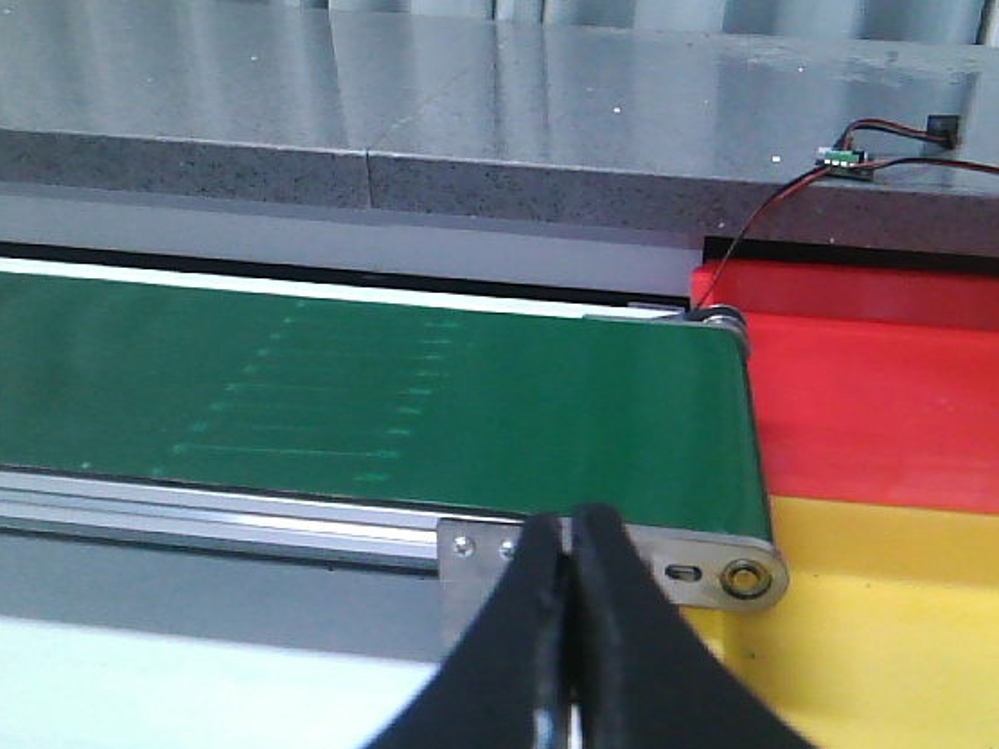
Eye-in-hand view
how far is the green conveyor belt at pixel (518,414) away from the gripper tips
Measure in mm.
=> 232 millimetres.
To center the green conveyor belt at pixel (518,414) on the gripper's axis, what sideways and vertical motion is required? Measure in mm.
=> Left 22 millimetres / down 79 millimetres.
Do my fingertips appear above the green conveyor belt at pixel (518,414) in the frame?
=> No.
